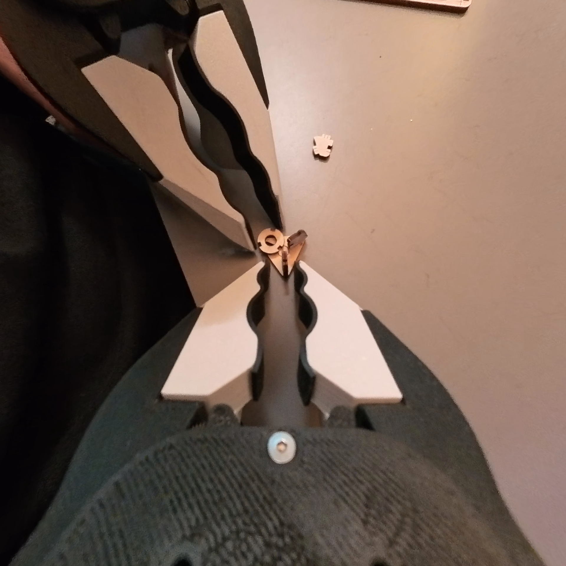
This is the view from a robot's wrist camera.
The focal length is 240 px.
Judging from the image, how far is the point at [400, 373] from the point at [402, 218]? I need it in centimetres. 12.2 cm
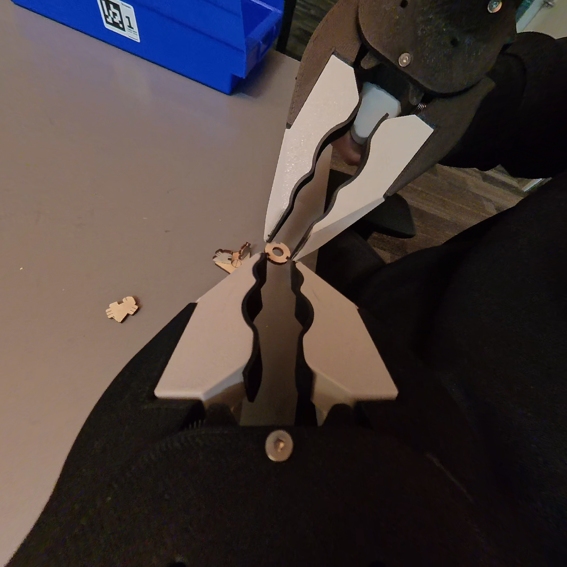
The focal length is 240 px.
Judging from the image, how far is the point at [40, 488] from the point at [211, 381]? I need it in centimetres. 11.8 cm
